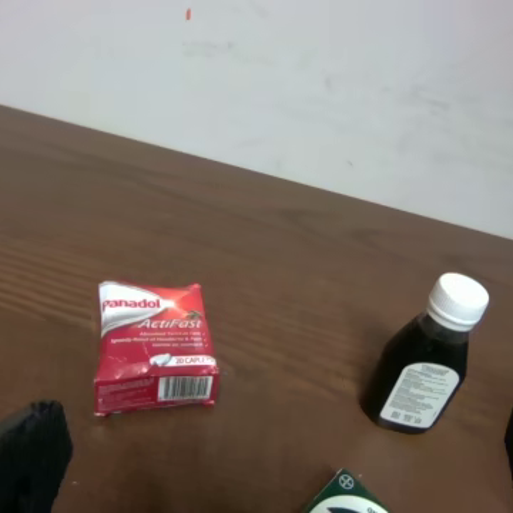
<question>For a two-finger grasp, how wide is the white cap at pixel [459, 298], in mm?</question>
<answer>30 millimeters</answer>
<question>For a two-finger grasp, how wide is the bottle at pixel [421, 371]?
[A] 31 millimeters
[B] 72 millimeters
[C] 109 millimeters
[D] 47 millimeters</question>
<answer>D</answer>
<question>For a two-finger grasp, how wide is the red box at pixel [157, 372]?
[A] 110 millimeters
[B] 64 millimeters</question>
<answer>B</answer>
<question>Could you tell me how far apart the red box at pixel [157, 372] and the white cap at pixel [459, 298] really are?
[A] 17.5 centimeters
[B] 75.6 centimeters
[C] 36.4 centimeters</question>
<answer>A</answer>
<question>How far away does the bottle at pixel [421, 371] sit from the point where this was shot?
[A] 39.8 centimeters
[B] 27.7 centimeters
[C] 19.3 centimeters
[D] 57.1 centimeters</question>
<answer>B</answer>
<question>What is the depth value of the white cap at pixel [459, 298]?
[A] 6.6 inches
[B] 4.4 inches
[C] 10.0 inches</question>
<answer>C</answer>
